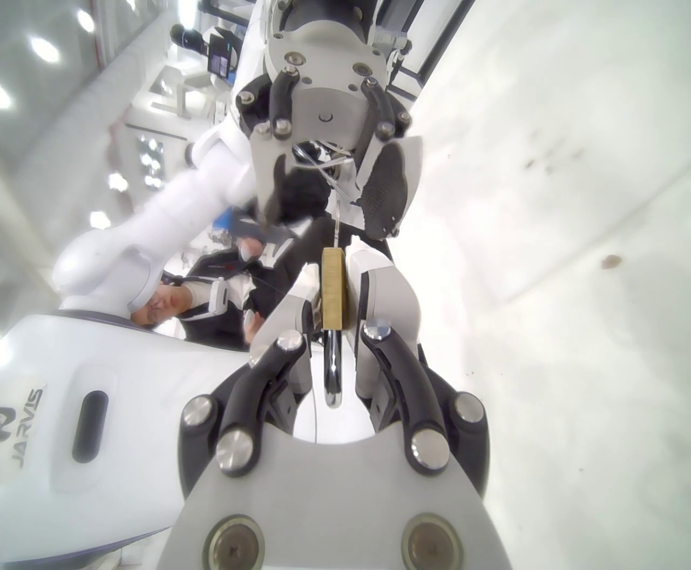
Of pixel (474, 80) and pixel (181, 89), the more remote from the camera is pixel (181, 89).
In the depth comparison of pixel (190, 343) and pixel (517, 145), the closer one is pixel (517, 145).
From pixel (75, 225) to pixel (55, 213) it is 26 cm.
